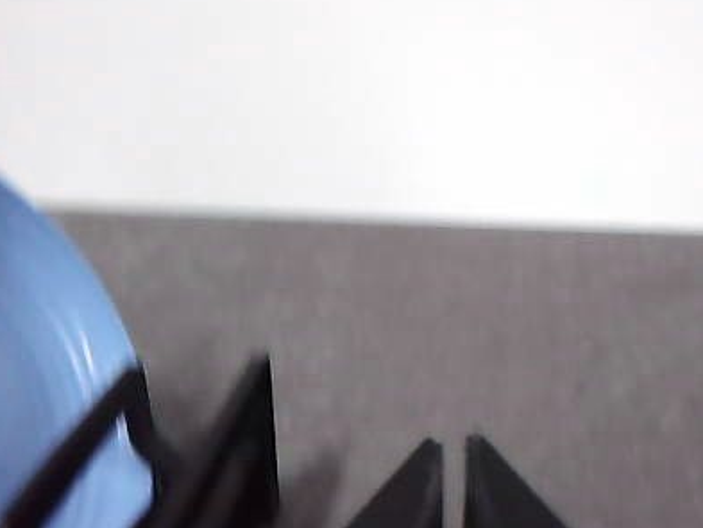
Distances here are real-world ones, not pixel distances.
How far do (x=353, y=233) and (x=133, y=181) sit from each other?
0.22 metres

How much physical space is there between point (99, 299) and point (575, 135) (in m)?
0.45

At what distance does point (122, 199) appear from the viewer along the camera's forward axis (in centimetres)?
79.1

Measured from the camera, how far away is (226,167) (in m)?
0.76

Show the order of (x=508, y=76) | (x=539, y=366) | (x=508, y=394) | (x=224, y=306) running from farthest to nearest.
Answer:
(x=508, y=76)
(x=224, y=306)
(x=539, y=366)
(x=508, y=394)

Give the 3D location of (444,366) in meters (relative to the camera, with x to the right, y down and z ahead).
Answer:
(0.057, 0.063, 0.489)

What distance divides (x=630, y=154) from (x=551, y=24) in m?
0.13

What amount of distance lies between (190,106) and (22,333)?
410 mm

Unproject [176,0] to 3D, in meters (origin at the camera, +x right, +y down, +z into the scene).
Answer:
(-0.146, -0.222, 0.710)

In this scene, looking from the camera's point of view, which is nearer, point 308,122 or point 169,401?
point 169,401

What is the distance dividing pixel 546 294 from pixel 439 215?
7.13 inches

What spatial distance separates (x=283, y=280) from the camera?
61.6cm

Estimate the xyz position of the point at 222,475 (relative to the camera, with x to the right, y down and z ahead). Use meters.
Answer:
(-0.049, 0.081, 0.318)

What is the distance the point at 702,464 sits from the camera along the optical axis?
0.39 m

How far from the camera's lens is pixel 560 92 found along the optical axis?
2.216 ft

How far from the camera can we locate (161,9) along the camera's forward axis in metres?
0.72

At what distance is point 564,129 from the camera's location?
687 mm

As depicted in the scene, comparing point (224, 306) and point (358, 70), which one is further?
point (358, 70)

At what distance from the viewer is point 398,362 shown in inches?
19.52

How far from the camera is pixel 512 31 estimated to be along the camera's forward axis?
664mm

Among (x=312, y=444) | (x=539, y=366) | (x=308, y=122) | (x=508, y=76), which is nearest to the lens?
(x=312, y=444)

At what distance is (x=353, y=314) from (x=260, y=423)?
22.3 centimetres
